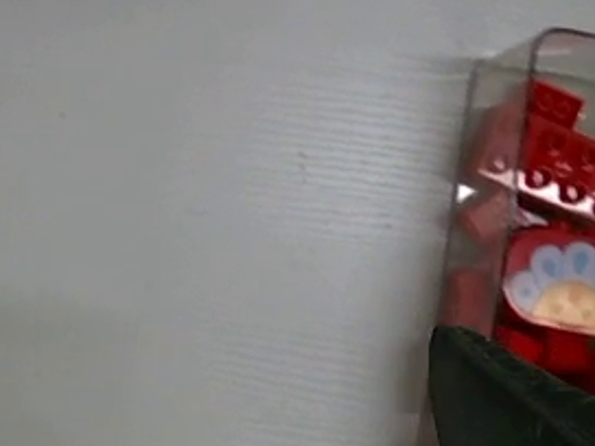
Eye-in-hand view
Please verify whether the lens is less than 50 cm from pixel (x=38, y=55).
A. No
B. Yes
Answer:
B
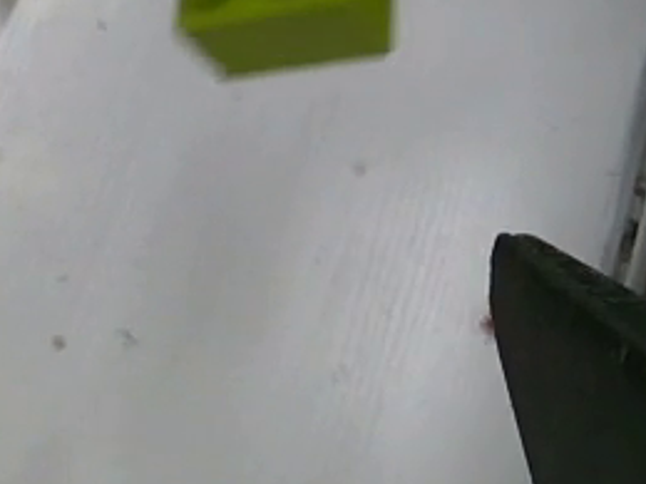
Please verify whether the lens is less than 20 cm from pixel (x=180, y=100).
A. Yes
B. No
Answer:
B
